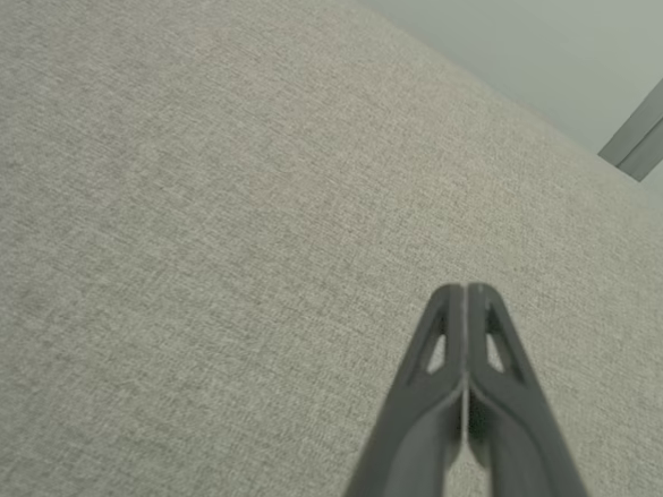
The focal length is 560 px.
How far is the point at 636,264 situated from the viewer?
11.79 inches

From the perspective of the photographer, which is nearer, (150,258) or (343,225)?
(150,258)

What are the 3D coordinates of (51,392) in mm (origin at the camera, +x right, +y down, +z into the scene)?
(-73, 38, 161)

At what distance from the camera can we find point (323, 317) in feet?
0.662

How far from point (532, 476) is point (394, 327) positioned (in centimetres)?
14.7

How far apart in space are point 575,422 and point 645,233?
0.617 feet

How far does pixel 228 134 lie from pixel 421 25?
50.6 cm

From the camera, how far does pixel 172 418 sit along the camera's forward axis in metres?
0.166

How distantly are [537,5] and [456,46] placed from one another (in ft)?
0.355

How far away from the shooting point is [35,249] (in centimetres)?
18.7

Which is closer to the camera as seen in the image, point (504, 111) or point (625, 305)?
point (625, 305)

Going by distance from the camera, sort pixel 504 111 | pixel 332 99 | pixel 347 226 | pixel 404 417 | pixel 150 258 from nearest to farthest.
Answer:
pixel 404 417, pixel 150 258, pixel 347 226, pixel 332 99, pixel 504 111

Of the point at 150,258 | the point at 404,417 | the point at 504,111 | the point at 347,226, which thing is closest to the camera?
the point at 404,417

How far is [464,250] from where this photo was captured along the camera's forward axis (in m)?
0.250

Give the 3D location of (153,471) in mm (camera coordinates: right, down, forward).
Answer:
(-46, 59, 155)

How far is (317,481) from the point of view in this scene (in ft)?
0.542

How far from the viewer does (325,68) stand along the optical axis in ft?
1.037

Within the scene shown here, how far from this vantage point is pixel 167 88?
256mm

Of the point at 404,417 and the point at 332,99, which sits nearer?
the point at 404,417

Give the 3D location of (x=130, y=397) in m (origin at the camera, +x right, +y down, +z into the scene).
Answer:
(-0.054, 0.042, 0.166)

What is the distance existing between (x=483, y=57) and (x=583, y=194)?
39.2cm

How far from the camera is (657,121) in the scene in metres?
0.643

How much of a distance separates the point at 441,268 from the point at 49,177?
0.482ft
